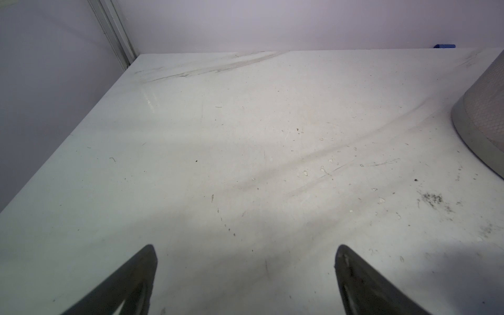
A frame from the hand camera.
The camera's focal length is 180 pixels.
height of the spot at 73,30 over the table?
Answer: 6.5 centimetres
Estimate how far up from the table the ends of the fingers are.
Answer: 5.0 centimetres
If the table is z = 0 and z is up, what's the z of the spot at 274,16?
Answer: 4.7 centimetres
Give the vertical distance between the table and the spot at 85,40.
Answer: 4.7 centimetres
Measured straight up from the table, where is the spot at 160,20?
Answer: 4.6 centimetres
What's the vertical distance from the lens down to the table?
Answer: 15.5 centimetres
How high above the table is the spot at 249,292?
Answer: 0.0 centimetres
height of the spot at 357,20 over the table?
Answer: 3.7 centimetres
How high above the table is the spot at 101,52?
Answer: 2.2 centimetres
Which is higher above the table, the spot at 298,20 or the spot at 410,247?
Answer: the spot at 298,20
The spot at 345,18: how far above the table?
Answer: 4.1 centimetres
